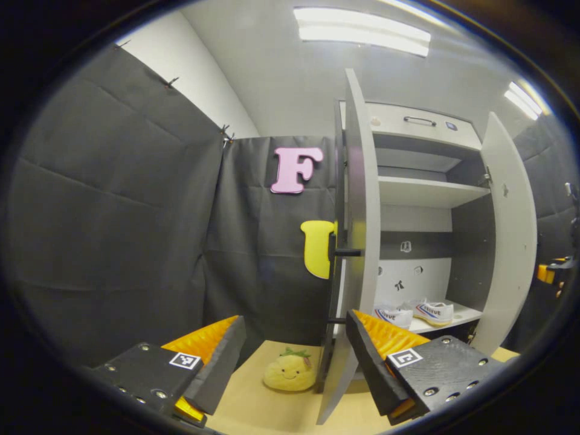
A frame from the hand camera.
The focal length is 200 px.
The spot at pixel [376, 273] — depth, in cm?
about 18 cm

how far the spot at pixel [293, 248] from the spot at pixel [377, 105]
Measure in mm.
about 807 mm

